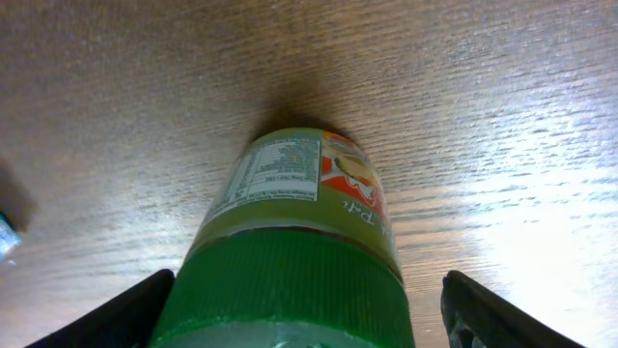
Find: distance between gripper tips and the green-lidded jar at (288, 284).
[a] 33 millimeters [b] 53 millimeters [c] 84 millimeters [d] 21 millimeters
[a] 33 millimeters
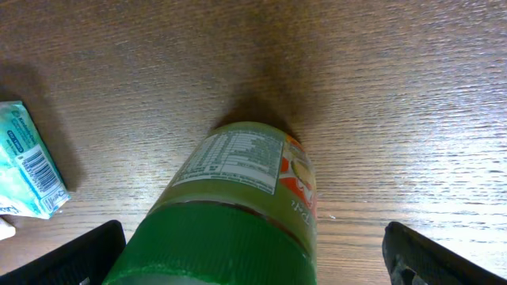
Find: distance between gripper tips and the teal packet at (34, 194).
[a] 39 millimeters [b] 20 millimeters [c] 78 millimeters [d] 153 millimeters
[d] 153 millimeters
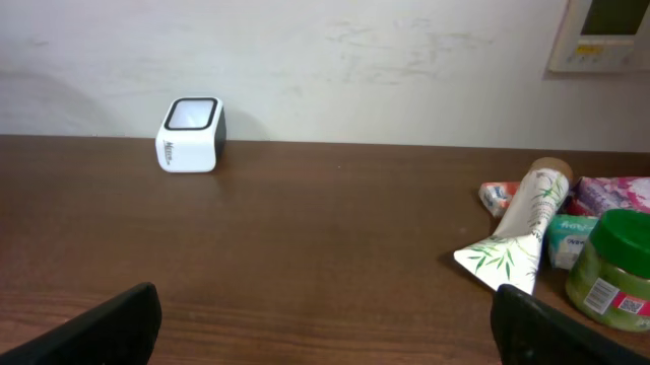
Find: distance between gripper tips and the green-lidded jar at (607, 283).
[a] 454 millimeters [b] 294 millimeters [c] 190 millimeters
[b] 294 millimeters
